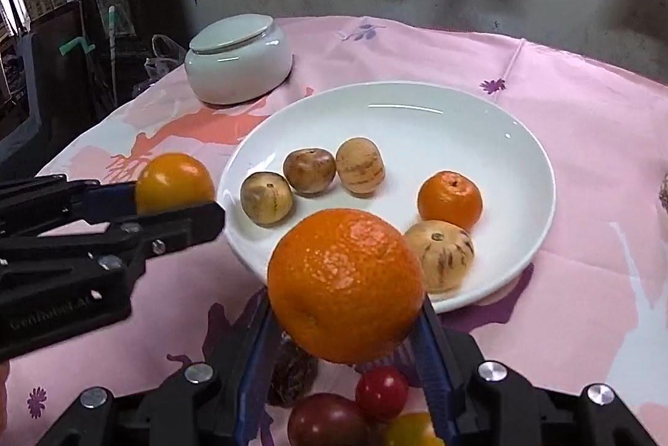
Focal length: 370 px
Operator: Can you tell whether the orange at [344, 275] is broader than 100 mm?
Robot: No.
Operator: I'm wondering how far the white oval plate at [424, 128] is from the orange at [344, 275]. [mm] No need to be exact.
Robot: 271
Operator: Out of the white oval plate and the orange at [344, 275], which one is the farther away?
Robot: white oval plate
